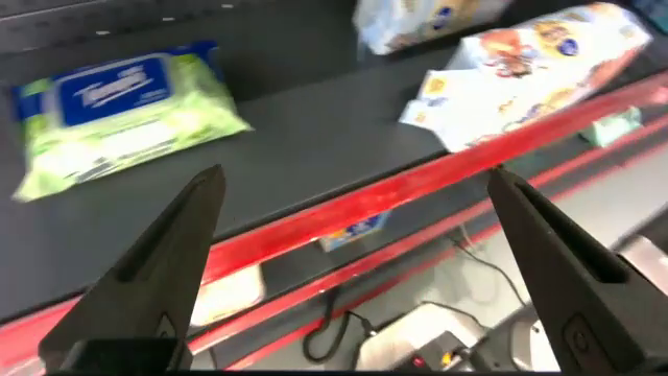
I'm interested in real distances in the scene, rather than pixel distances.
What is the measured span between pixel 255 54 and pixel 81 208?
25.2 centimetres

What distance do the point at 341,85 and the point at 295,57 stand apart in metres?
0.069

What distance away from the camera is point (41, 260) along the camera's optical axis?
0.296 m

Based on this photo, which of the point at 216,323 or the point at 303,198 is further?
the point at 216,323

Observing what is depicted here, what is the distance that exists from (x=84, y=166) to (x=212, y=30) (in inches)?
9.21

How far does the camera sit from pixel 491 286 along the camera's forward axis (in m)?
1.247

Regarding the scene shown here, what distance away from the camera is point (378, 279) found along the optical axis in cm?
114.4

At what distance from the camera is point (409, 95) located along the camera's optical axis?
419 mm

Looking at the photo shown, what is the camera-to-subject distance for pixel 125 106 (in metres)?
0.306

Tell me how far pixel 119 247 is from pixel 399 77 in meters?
0.356

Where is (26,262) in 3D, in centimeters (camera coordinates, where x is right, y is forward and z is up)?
(-26.1, 29.5, -5.9)

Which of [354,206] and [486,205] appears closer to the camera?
[354,206]

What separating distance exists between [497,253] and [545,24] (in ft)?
3.641

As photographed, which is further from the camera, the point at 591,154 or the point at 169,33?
the point at 591,154

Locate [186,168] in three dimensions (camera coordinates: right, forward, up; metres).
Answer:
(-0.146, 0.346, 0.025)

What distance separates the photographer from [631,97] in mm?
492

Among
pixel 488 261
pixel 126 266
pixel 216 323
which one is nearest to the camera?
pixel 126 266

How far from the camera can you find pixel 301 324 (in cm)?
106.2

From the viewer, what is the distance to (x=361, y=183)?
36.0cm

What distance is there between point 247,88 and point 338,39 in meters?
0.141

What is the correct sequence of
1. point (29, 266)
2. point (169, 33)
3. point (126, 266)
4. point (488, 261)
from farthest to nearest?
point (488, 261), point (169, 33), point (29, 266), point (126, 266)

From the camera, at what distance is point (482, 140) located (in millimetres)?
378

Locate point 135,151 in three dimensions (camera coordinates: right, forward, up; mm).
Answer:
(-178, 313, 38)
